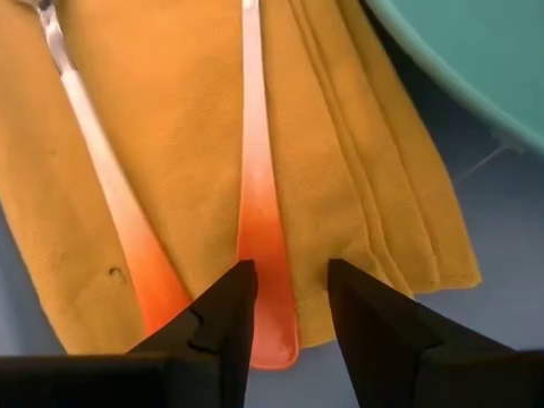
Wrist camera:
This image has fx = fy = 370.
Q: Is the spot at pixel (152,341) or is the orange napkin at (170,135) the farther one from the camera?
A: orange napkin at (170,135)
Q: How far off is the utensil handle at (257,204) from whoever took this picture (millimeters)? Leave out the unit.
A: 117
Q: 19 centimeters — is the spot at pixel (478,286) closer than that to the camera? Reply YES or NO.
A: YES
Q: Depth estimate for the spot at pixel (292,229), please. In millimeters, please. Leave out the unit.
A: 116
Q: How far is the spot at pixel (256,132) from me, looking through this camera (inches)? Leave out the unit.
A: 4.6
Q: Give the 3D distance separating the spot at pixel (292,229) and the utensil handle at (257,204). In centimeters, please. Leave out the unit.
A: 1.4
